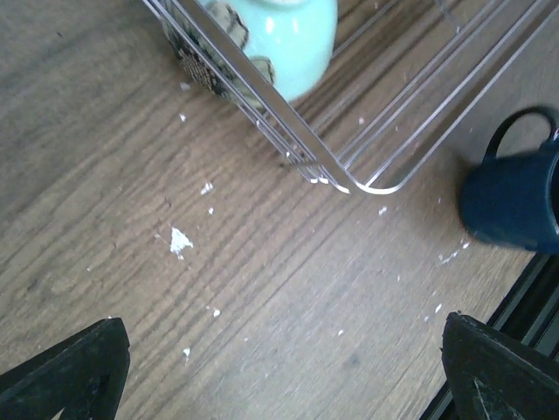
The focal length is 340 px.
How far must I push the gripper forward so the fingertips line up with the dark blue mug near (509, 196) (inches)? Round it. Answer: 7 inches
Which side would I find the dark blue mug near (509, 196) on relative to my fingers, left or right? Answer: right
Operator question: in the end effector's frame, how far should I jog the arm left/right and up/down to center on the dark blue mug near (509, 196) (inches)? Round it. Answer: right: 7 inches / down: 1 inch
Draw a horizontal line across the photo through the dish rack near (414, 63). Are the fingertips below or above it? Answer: below
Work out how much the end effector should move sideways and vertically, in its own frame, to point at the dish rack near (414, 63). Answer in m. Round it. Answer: right: 0.12 metres / up: 0.06 metres
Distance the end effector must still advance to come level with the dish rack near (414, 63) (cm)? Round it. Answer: 27 centimetres
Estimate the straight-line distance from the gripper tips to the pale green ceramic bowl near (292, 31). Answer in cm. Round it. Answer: 16 centimetres
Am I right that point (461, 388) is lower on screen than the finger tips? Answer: yes
